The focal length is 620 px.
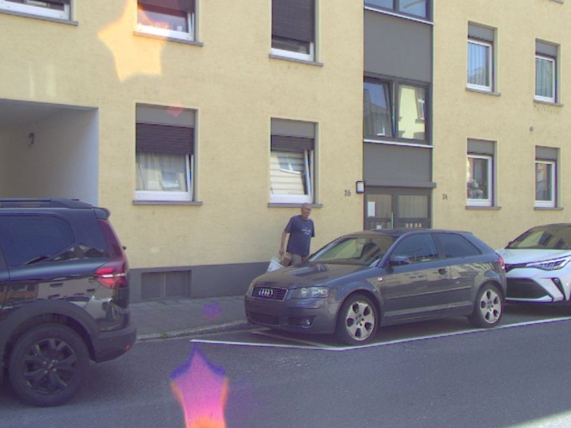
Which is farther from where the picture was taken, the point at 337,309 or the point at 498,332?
the point at 498,332

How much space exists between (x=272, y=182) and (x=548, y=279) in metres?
5.12

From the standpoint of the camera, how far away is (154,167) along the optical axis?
1087cm

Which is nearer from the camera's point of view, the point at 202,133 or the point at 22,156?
the point at 202,133

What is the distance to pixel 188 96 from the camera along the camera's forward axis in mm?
10943

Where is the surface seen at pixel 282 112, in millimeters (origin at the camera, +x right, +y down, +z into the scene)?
(-93, -1916, 12354)

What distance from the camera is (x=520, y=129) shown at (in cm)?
1759

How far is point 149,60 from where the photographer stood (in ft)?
34.1

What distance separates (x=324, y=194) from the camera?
1308 cm

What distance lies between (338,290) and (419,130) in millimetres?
8370

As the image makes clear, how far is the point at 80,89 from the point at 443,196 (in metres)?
9.30

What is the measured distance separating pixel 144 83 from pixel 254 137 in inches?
96.7

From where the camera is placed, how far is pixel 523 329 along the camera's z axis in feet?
28.9

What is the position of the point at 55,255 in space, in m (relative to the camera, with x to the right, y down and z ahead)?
(-1.91, 0.34, 4.96)

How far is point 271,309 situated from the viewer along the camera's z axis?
803 centimetres

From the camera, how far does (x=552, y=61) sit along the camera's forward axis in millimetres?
18637

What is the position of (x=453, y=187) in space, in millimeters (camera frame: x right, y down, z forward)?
(3954, -616, 15756)

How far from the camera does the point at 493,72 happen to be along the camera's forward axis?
55.0ft

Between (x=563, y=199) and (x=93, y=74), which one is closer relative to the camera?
(x=93, y=74)

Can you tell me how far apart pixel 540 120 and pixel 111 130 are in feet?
42.0

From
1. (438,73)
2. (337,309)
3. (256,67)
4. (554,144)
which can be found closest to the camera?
(337,309)

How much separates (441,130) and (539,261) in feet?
16.8

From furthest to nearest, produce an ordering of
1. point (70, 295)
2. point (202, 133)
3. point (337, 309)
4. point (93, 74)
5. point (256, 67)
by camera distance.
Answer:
point (256, 67) > point (202, 133) > point (93, 74) > point (337, 309) > point (70, 295)
